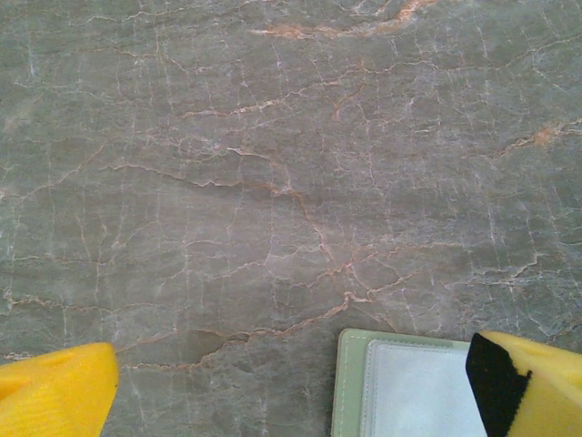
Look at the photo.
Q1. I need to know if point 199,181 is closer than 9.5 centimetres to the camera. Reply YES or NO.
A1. NO

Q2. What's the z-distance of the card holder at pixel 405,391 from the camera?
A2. 16.7 centimetres from the camera.

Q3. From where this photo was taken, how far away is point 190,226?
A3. Its depth is about 19.1 centimetres.

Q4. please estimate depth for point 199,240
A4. I'd estimate 18.9 centimetres.

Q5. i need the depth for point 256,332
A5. The camera is 18.0 centimetres from point 256,332.

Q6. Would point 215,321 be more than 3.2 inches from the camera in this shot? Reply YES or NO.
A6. YES

